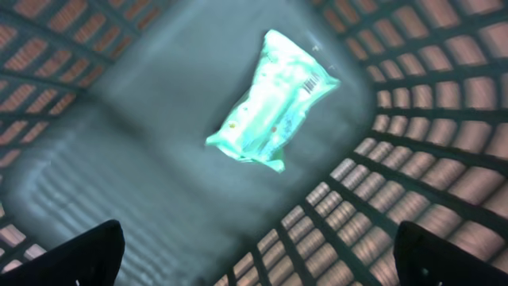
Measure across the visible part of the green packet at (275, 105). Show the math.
Actual size ≈ 12.4 cm
Endpoints: (244, 161), (306, 52)
Size in pixels = √((306 - 244)² + (161 - 52)²) = 125 px
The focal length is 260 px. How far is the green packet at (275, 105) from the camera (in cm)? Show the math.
Depth = focal length · actual size / size in pixels = 260 · 12.4 / 125 = 25.8 cm
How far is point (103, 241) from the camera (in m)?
0.083
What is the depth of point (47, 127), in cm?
23.7
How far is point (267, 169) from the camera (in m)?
0.285
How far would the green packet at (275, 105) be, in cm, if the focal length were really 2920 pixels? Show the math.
Depth = focal length · actual size / size in pixels = 2920 · 12.4 / 125 = 289.7 cm
